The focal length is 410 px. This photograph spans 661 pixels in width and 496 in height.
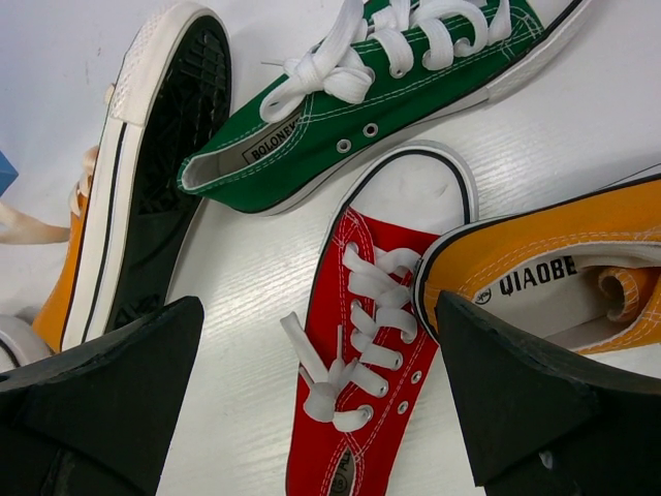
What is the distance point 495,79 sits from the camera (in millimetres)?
225

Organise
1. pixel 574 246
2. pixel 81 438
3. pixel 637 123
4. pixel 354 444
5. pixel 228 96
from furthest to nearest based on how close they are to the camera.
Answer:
1. pixel 228 96
2. pixel 637 123
3. pixel 354 444
4. pixel 574 246
5. pixel 81 438

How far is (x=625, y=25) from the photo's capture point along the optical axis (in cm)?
23.2

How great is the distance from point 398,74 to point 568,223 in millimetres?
105

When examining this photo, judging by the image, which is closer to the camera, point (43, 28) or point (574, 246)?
point (574, 246)

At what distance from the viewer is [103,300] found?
0.237m

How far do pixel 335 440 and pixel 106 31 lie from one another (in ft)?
1.112

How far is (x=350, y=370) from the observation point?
0.684ft

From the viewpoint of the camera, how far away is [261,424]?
0.951 ft

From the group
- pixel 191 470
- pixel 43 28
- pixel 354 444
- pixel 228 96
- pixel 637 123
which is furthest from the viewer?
pixel 43 28

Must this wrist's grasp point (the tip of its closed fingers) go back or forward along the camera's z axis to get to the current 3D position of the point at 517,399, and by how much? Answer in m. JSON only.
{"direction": "back", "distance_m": 0.064}

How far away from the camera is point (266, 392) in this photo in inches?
11.35

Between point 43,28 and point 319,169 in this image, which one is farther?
point 43,28

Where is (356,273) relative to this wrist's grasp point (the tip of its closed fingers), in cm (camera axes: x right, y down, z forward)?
(1.8, -0.7, 7.3)

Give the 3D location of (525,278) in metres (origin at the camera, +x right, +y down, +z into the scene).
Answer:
(0.095, 0.014, 0.201)

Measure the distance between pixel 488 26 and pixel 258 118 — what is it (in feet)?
0.413

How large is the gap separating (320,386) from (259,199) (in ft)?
0.378

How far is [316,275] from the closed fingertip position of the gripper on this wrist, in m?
0.101

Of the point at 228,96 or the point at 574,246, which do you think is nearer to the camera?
the point at 574,246

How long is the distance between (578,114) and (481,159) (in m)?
0.060

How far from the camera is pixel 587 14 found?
0.709 feet

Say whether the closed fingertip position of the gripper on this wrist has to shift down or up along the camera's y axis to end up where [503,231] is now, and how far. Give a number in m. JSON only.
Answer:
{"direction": "up", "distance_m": 0.027}

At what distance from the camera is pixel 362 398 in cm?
20.2

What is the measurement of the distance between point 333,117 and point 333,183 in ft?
0.224

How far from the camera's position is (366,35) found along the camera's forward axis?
0.649ft

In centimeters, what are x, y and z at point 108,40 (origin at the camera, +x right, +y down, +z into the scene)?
(-17.4, -16.3, 31.3)

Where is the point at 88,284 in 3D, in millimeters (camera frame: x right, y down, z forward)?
(-143, 20, 237)
